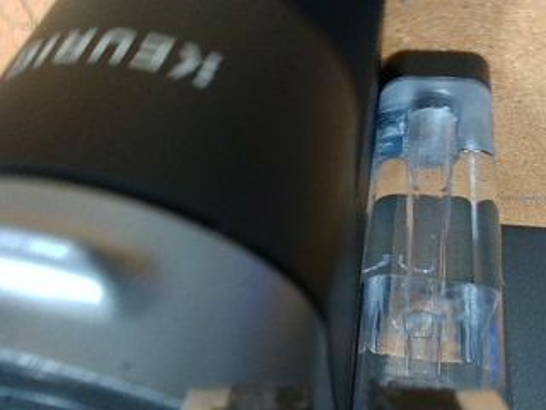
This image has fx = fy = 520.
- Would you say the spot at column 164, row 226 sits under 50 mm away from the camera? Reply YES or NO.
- NO
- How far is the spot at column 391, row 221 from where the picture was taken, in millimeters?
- 321 mm
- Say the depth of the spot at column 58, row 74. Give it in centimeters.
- 12.5 cm
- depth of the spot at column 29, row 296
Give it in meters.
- 0.092 m
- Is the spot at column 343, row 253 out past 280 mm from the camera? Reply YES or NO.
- NO
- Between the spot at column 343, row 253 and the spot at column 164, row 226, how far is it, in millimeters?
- 69 mm
